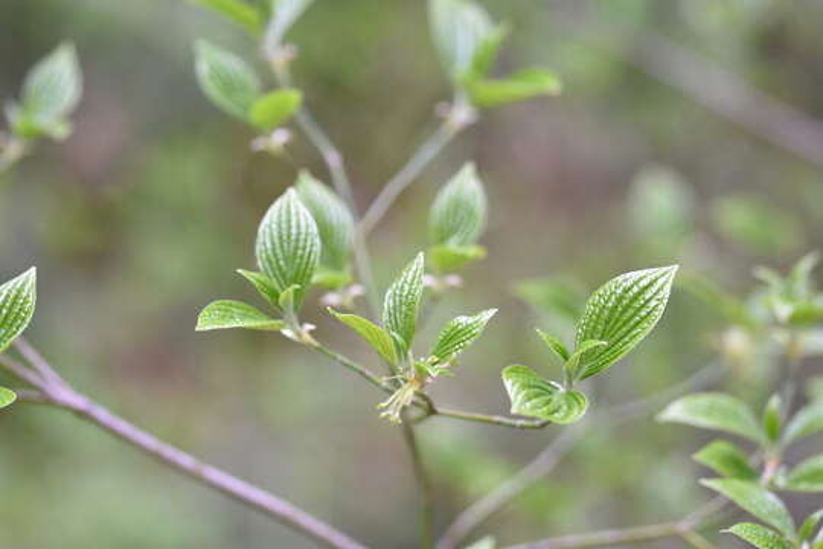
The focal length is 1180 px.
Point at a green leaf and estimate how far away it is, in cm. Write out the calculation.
Position in the image: (288, 244)
Edges: (285, 192), (296, 308)
Span in the image = sqrt((296 - 285)^2 + (308 - 192)^2) = 117 px
Physical span ≈ 3.7 cm
Distance from the camera = focal length * physical span / span in the image = 1180 * 3.7 / 117 = 37.3 cm
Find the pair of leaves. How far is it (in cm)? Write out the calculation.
Position in the image: (457, 221)
Edges: (447, 272), (470, 162)
Span in the image = sqrt((470 - 447)^2 + (272 - 162)^2) = 112 px
Physical span ≈ 4.0 cm
Distance from the camera = focal length * physical span / span in the image = 1180 * 4.0 / 112 = 42.1 cm
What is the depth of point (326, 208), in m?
0.417
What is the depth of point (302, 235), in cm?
37.0
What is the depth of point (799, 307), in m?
0.436
